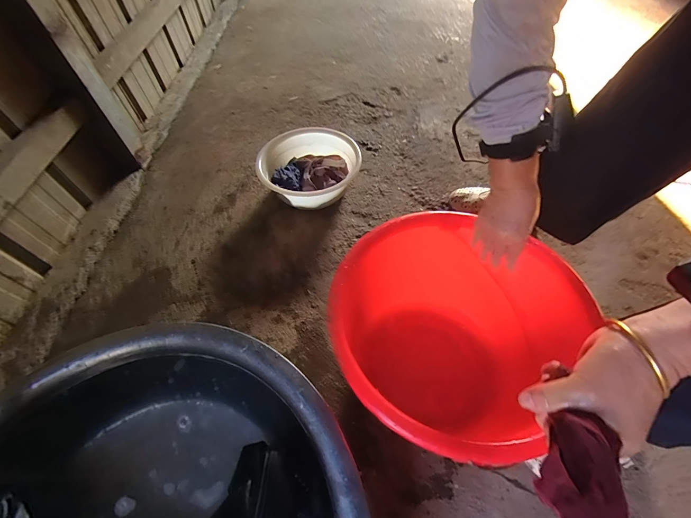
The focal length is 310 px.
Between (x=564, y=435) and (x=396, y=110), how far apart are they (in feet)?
3.79

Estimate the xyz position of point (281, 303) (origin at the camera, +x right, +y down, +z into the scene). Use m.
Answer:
(-0.153, 0.105, 0.732)

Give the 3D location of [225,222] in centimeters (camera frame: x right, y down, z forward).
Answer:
(-34.4, -10.4, 87.7)

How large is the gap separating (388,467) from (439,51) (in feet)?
5.34

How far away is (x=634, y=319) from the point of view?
24.9 centimetres

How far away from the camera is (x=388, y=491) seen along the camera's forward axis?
1.707ft

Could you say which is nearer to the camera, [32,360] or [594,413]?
[594,413]

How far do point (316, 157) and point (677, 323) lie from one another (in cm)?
89.2

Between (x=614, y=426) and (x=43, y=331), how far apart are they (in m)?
0.99

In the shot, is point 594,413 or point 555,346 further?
point 555,346

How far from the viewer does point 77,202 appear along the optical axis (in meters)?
0.84

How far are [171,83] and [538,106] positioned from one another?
145.5 centimetres

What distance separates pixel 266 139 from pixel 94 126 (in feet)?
1.55

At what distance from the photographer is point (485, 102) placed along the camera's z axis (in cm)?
36.2

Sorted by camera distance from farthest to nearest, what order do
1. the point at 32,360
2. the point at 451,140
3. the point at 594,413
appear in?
the point at 451,140 → the point at 32,360 → the point at 594,413

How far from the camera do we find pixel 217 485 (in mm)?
431

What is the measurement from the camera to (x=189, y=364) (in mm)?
519

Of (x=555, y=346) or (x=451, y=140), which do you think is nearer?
(x=555, y=346)

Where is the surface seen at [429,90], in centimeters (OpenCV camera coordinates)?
(33.2, -66.5, 120.8)

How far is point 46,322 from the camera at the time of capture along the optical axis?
70.0 centimetres

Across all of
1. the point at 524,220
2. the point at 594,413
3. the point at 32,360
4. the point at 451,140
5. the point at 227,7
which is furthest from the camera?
the point at 227,7

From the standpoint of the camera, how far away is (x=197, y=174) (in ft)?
3.23

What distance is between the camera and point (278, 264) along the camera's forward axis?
78.3cm
